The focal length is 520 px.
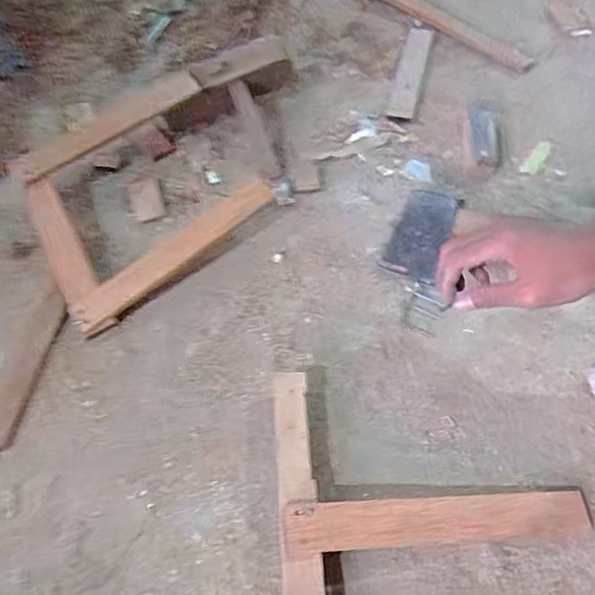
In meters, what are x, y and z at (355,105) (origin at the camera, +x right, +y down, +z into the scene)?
(0.083, -0.272, 0.740)

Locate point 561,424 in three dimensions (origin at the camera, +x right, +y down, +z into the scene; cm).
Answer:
(24.5, 11.8, 48.5)

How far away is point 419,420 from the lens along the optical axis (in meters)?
0.493

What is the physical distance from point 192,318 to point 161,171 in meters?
0.224

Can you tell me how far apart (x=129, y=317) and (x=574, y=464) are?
45.6cm

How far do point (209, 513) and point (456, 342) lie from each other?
291mm

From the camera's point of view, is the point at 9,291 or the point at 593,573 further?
the point at 9,291

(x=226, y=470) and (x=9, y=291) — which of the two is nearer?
(x=226, y=470)

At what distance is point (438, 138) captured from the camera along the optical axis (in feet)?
2.297

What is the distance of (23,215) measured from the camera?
24.28 inches

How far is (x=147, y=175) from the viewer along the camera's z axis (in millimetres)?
672

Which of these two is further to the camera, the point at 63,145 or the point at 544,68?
the point at 544,68

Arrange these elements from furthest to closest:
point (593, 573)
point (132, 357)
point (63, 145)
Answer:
1. point (63, 145)
2. point (132, 357)
3. point (593, 573)

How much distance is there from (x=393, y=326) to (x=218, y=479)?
232 millimetres

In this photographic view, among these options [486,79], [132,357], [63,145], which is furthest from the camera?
[486,79]

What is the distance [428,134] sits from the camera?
2.307 ft

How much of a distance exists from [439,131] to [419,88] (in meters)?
0.081

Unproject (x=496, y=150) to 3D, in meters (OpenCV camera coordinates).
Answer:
(0.251, -0.186, 0.660)

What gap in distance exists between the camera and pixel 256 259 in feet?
1.966

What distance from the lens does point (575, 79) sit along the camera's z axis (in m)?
0.762

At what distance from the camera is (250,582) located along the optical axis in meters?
0.422

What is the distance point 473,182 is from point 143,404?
0.471 m

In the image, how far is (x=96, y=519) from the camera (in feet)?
1.467
